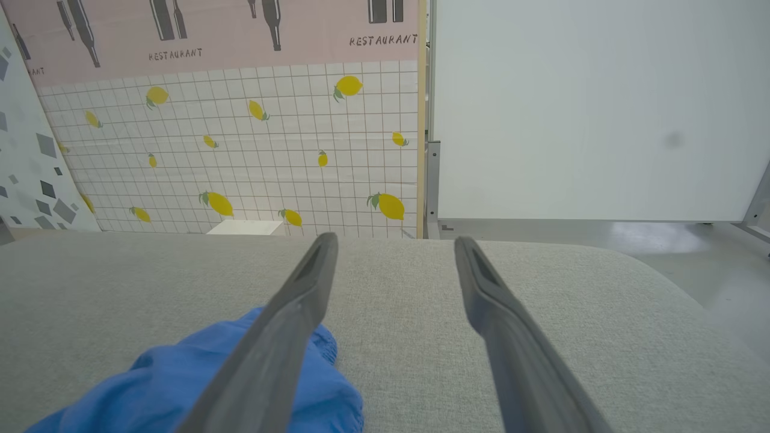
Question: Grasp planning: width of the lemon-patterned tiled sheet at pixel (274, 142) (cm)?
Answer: 47.2 centimetres

